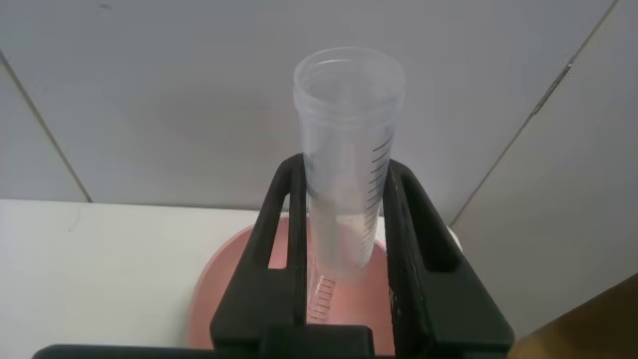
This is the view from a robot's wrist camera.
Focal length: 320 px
In this image, the depth of point 204,124 is roughly 10.2 inches.
Looking through the camera, point 18,327 is about 9.3 inches away.
In camera coordinates, point 17,338 has a depth of 9.2 inches.
The straight-line distance between point 18,327 and point 53,323 is 0.9 inches.
Between point 267,175 and point 77,20, the lens is nearest to point 77,20.
Point 94,163 lies at roughly 11.1 inches from the camera.
